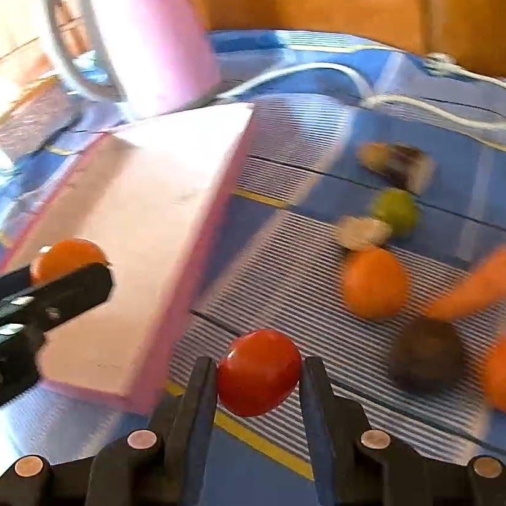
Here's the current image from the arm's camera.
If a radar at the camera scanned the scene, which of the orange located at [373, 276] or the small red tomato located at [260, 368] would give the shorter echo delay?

the small red tomato

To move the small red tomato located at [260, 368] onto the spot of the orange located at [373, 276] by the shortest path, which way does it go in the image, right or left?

right

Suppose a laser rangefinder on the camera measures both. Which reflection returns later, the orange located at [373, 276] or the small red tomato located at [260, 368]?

the orange

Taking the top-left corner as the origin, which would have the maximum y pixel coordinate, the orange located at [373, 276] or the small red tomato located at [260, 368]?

the small red tomato

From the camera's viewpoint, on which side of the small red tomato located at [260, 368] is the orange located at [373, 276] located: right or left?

right

